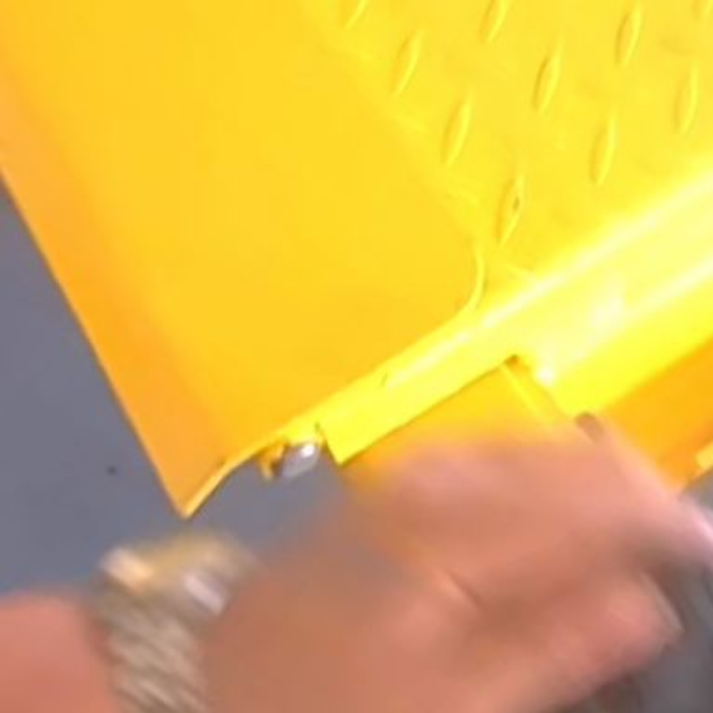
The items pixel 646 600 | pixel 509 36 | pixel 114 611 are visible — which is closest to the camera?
pixel 646 600

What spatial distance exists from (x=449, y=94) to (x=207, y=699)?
273 mm

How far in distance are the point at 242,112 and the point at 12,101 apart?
3.76 inches

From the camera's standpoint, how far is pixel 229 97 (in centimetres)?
51.6

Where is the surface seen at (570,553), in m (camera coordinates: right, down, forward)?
(0.051, 0.046, 0.296)

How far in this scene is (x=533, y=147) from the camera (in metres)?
0.492

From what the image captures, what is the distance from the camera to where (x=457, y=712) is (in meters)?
0.309

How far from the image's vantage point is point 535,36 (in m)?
0.513

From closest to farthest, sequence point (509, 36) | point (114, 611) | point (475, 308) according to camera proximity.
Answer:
point (114, 611) → point (475, 308) → point (509, 36)

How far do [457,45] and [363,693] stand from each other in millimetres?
301

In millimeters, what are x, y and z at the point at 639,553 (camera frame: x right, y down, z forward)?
(67, 46, 291)

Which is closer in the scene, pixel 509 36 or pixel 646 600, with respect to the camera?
pixel 646 600

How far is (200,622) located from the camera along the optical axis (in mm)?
344

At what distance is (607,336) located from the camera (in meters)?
0.526

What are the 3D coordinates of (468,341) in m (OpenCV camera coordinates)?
(0.043, -0.006, 0.472)

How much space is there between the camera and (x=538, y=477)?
0.305 metres

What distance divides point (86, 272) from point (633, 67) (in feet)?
0.784

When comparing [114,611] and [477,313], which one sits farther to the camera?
[477,313]

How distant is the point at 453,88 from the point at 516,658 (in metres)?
0.275

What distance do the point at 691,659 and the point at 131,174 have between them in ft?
1.001

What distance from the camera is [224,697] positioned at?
330mm

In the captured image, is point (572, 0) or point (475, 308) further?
point (572, 0)

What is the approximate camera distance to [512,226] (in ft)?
1.577
